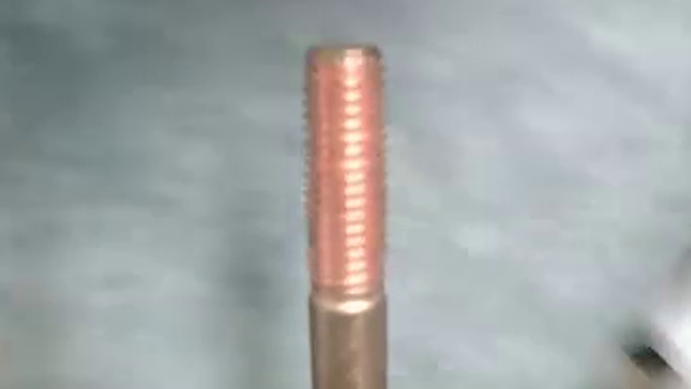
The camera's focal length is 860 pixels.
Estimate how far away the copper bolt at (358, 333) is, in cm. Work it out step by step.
True span: about 1.0 cm
Opposite edges: (311, 335), (385, 333)
Span in pixels = sqrt((385 - 311)^2 + (335 - 333)^2) = 74 px
Depth = focal length * true span / span in pixels = 860 * 1.0 / 74 = 11.6 cm
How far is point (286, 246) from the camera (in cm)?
15.5
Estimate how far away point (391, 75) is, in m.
0.14
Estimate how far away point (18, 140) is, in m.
0.14
